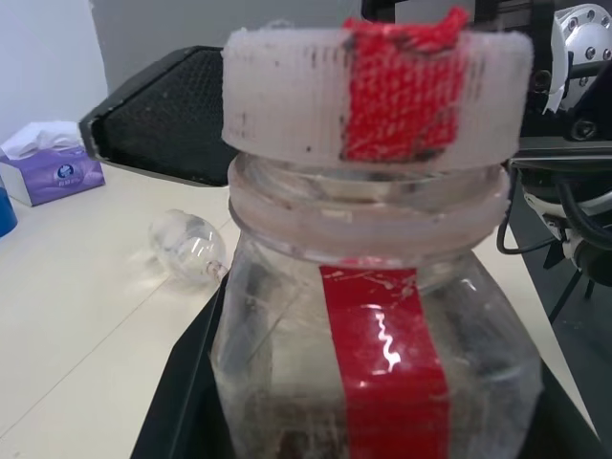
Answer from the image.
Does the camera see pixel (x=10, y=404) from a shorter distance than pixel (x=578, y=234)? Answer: no
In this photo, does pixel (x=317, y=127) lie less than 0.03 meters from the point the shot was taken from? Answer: no
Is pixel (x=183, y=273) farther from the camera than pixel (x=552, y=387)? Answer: yes
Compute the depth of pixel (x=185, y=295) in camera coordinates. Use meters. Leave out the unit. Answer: 0.380
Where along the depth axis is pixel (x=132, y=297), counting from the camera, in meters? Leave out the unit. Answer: 0.378
